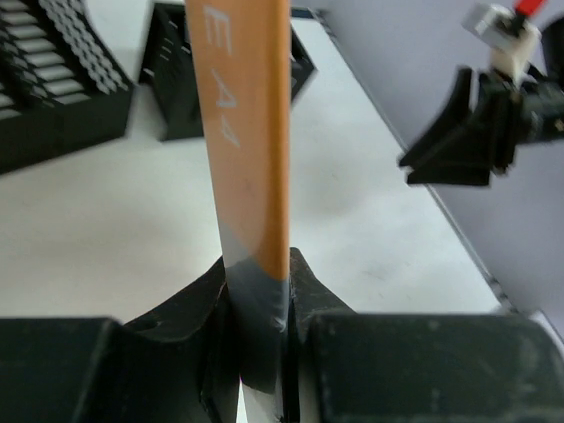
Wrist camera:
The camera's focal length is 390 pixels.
Input: Of the surface at (497, 290) and the folder at (243, 116), which sits deeper in the scene?
Output: surface at (497, 290)
Input: Please determine whether the surface at (310, 2) is closer to the camera than the surface at (161, 313).
Output: no
Input: What distance is the surface at (455, 324) from the camera at? In cm, please.
Output: 3.4
Input: Which is nearer in depth, the surface at (162, 251) or the surface at (563, 233)?
Output: surface at (162, 251)
Input: How far is the surface at (305, 12) from me, looking through this camera? In cm, please.
Output: 82.4
Input: Quick check: how far is the surface at (455, 324) from the surface at (161, 313)? In cm, please.
Output: 6.5
Input: What's the length of the vector from the surface at (310, 2) to the surface at (162, 251)? In cm, please.
Output: 66.0
